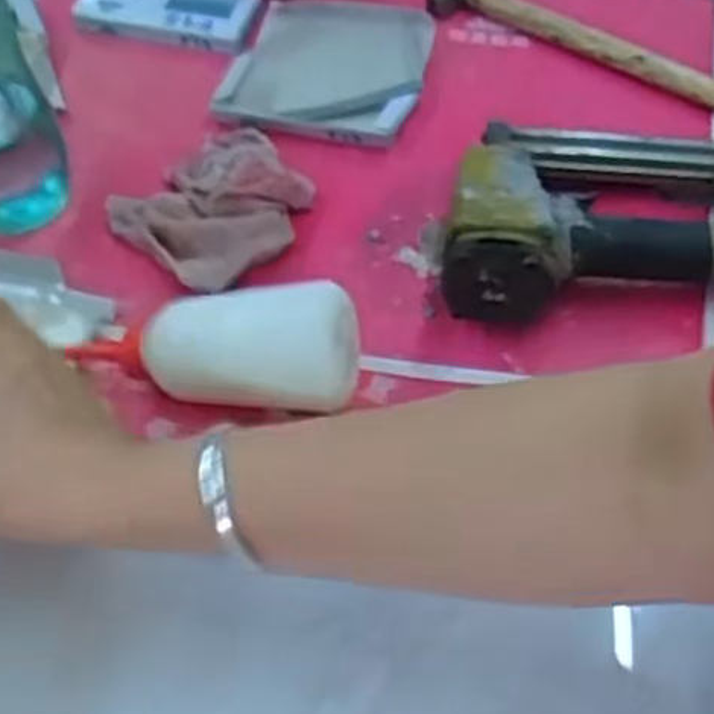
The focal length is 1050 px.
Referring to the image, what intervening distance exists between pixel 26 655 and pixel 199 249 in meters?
0.25

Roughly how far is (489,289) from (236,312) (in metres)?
0.13

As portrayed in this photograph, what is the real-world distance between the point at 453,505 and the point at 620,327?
248 millimetres

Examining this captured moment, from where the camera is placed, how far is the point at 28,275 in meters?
0.61

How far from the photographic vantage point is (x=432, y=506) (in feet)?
1.21

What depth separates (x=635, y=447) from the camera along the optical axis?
34.0 cm

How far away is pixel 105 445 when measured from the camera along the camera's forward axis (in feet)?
1.38

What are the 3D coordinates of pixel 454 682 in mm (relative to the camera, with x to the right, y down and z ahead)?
(42, 137, 441)

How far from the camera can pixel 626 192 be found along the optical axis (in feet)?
2.06

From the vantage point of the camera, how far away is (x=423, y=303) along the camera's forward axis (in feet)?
1.98

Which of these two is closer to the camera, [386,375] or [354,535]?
[354,535]

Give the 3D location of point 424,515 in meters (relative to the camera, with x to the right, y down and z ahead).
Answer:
(0.025, 0.056, 0.370)

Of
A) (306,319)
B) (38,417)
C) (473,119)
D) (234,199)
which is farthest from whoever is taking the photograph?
(473,119)

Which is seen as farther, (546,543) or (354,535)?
(354,535)

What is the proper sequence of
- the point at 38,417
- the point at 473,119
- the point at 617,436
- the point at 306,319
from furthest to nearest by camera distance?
the point at 473,119 > the point at 306,319 > the point at 38,417 > the point at 617,436

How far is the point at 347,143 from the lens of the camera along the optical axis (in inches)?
27.80

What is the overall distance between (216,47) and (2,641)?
0.47 meters

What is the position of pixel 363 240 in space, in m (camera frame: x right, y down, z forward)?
(0.006, -0.071, 0.646)

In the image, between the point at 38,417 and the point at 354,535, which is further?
the point at 38,417

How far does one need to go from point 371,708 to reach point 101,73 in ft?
1.67

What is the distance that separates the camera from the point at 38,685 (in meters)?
0.46

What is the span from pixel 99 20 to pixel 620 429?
591 millimetres

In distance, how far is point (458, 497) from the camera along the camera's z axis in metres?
0.36
